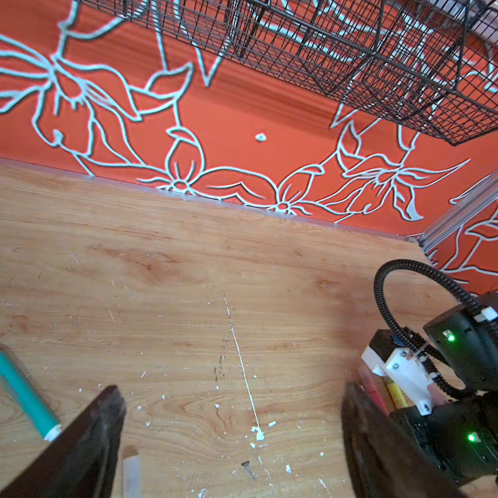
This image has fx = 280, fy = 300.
1. How far off is the teal-green pen from the hand's fingertips, in m? Format: JSON
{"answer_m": 0.261}
